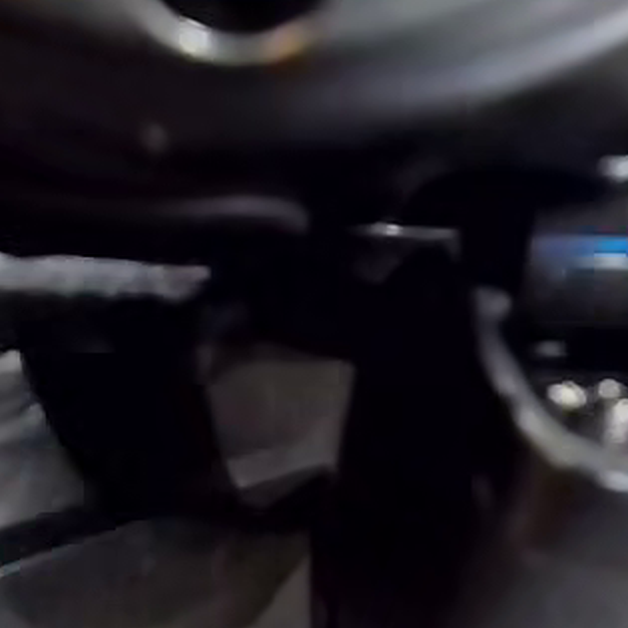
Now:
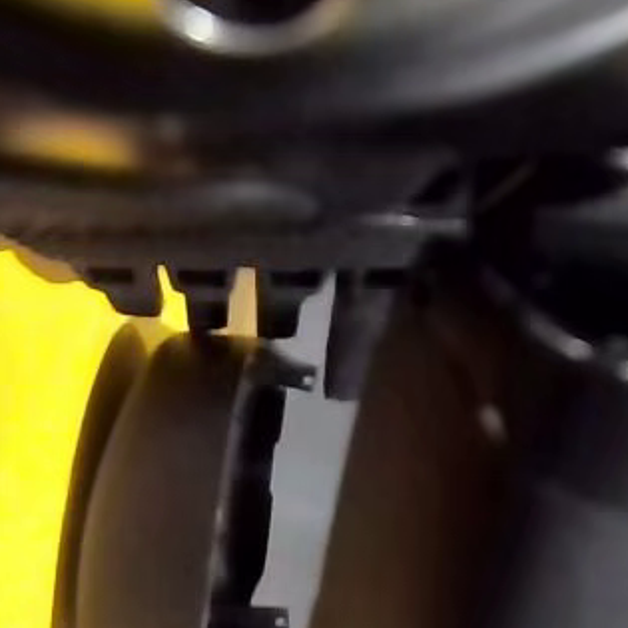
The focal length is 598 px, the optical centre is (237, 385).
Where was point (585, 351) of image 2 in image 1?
on the gripper
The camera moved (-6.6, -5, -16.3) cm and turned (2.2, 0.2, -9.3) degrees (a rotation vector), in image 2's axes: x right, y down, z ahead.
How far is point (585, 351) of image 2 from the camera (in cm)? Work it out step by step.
In image 1: it moves with the camera, so can't triangulate
Estimated depth ≈ 4.6 cm
